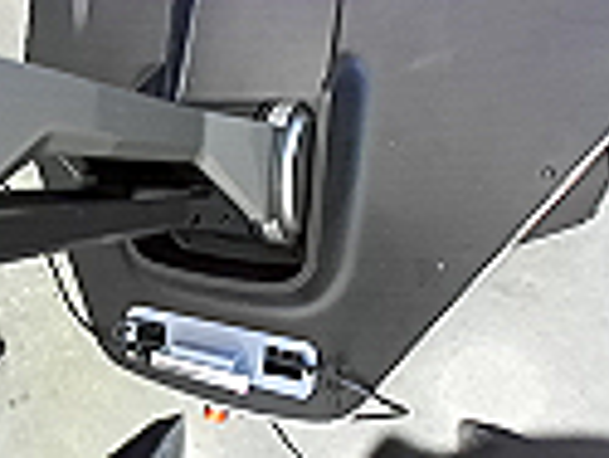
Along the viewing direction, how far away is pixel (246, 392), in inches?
17.4 in
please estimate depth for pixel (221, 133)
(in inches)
11.0 in
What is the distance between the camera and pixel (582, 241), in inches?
25.6 in
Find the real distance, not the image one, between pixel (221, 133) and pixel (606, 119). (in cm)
28.3 cm
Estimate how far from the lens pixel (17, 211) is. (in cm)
16.8 cm
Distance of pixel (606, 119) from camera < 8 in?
no
